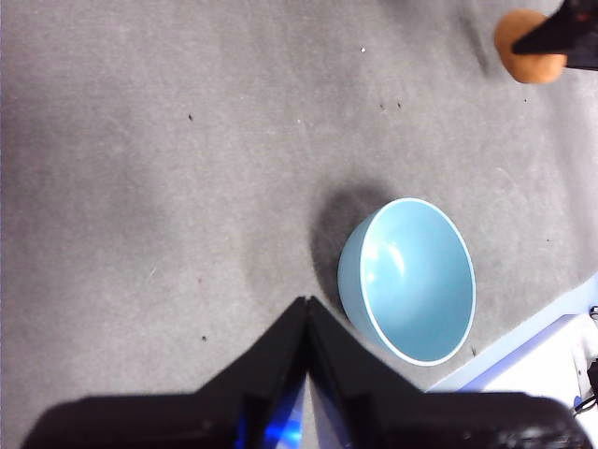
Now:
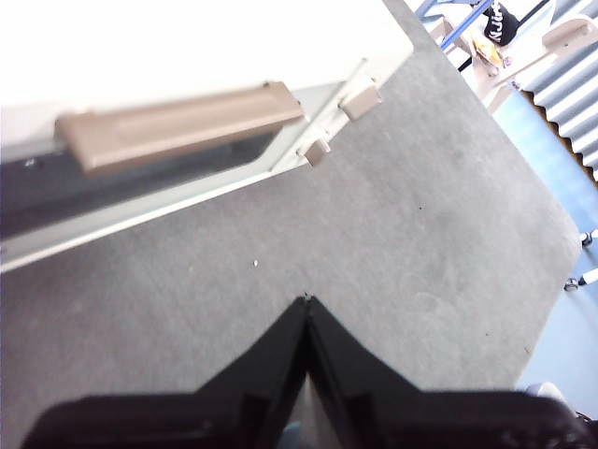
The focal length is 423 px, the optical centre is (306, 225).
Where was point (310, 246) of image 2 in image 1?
[416, 68]
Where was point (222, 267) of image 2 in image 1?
[333, 36]
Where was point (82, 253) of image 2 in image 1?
out of view
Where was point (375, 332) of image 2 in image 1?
[449, 175]
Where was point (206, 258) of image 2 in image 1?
[321, 19]
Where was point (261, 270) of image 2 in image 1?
[366, 60]
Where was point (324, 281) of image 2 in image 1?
[419, 105]
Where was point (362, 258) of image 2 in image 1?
[458, 107]
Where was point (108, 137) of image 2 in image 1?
out of view
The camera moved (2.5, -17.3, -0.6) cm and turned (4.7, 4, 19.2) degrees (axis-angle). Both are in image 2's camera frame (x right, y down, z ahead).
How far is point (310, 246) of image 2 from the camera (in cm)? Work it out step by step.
Same point in image 1: (416, 68)
Lens distortion: small
Without the rotation = (416, 68) rotated by (-4.7, -4, -19.2) degrees = (333, 86)
Disparity in y = 86 - 246 = -160 px
Pixels from centre = 86 - 225 = -139 px
Depth = (focal length * move down - pixels from centre * move ahead) / disparity = (423 * (-17.3) - (-139) * (-0.6)) / (-160) = (-7317.9 - 83.4) / (-160) = -7401.3 / (-160) = 46.3 cm
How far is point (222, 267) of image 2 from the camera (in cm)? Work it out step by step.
Same point in image 1: (333, 36)
Lens distortion: small
Without the rotation = (333, 36) rotated by (-4.7, -4, -19.2) degrees = (247, 82)
Disparity in y = 82 - 267 = -185 px
Pixels from centre = 82 - 225 = -143 px
Depth = (focal length * move down - pixels from centre * move ahead) / disparity = (423 * (-17.3) - (-143) * (-0.6)) / (-185) = (-7317.9 - 85.8) / (-185) = -7403.7 / (-185) = 40.0 cm
